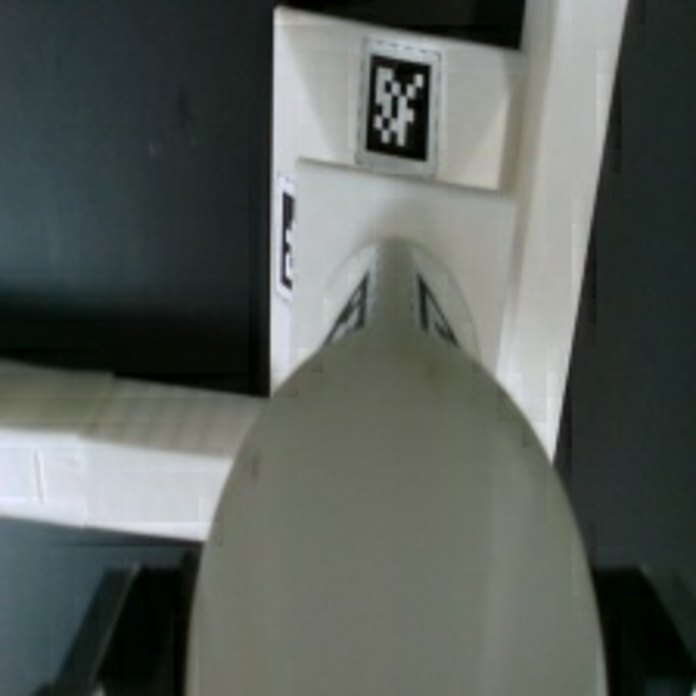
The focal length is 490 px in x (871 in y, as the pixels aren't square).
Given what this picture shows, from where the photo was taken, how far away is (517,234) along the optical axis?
16.8 cm

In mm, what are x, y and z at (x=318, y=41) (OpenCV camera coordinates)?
(-11, -56, 164)

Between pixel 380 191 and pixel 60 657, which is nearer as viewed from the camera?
pixel 380 191

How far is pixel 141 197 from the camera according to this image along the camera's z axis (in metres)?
0.19

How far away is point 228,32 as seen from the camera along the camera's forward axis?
0.574 ft

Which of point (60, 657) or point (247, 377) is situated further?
point (60, 657)

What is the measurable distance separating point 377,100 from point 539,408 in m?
0.08

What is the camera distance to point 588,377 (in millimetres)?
205

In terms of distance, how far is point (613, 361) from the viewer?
203 millimetres

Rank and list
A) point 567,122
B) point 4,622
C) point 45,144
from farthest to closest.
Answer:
point 4,622 > point 45,144 > point 567,122

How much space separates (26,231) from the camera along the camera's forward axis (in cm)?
19.1

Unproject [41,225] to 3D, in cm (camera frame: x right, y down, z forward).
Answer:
(-12.0, -2.5, 19.0)

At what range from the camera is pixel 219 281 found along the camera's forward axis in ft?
0.64

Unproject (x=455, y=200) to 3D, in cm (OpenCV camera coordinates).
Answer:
(2.6, -2.0, 12.3)

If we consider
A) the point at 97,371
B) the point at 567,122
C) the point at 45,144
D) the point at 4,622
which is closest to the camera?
the point at 567,122

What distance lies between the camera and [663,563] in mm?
225

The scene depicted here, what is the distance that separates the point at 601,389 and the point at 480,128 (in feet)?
0.30

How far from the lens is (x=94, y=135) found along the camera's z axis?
0.18m

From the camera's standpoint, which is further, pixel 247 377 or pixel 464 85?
pixel 247 377

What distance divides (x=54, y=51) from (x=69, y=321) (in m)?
0.06

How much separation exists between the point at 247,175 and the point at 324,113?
0.04 m

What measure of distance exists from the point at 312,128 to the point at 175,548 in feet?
0.42

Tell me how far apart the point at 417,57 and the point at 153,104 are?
3.78 inches
